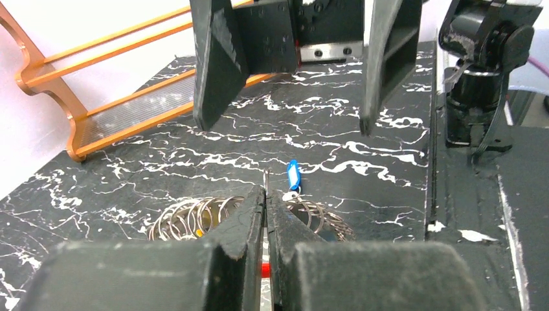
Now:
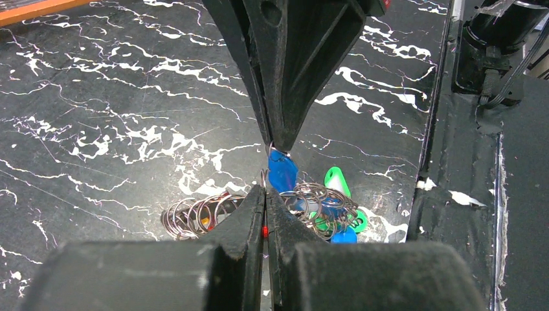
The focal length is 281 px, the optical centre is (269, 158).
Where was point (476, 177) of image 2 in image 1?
[484, 216]
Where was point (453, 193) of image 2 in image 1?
[463, 232]
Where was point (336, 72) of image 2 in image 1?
[344, 146]
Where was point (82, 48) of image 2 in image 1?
[151, 155]
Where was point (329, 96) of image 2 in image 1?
[339, 165]
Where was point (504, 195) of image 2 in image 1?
[513, 228]
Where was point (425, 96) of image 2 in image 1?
[422, 154]
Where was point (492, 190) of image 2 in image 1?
[502, 226]
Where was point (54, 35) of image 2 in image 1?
[132, 150]
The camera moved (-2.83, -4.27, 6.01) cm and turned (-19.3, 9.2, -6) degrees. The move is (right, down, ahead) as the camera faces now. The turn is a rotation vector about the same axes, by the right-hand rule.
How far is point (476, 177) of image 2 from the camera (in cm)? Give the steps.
In image 1: (484, 216)
Lens distortion: small
Corrected for the turn = (484, 216) rotated by (19.3, -9.2, 6) degrees = (415, 137)
Parallax in x = 415 − 476 = -61 px
Pixels from centre = 415 − 269 = 146 px
Depth = (focal length × move right − pixels from centre × move ahead) ÷ parallax = (281 × (-2.83) − 146 × 6.01) ÷ (-61) = (-795.23 − 877.46) ÷ (-61) = -1672.69 ÷ (-61) = 27.4 cm
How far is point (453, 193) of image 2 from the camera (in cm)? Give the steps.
In image 1: (463, 232)
Lens distortion: small
Corrected for the turn = (463, 232) rotated by (19.3, -9.2, 6) degrees = (394, 149)
Parallax in x = 394 − 453 = -59 px
Pixels from centre = 394 − 269 = 125 px
Depth = (focal length × move right − pixels from centre × move ahead) ÷ parallax = (281 × (-2.83) − 125 × 6.01) ÷ (-59) = (-795.23 − 751.25) ÷ (-59) = -1546.48 ÷ (-59) = 26.2 cm
